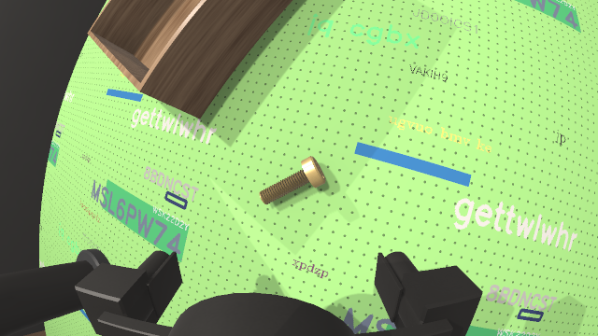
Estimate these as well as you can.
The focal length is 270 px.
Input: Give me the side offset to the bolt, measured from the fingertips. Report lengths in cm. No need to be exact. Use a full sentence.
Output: The left/right gap between the gripper fingers and the bolt measures 1 centimeter to the right.
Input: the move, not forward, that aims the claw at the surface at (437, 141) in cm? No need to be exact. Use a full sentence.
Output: Depth aside, aligning with the surface at (437, 141) needs a move of 12 centimeters to the right and 5 centimeters up.
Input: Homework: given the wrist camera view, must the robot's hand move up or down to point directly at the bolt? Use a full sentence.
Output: For the jaws to point directly at the bolt, the camera frame direction is up.
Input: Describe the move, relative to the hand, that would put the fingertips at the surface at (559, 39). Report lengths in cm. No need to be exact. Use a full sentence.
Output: Reaching the surface at (559, 39) means the fingers travel 27 centimeters to the right, 17 centimeters up and 7 centimeters forward.
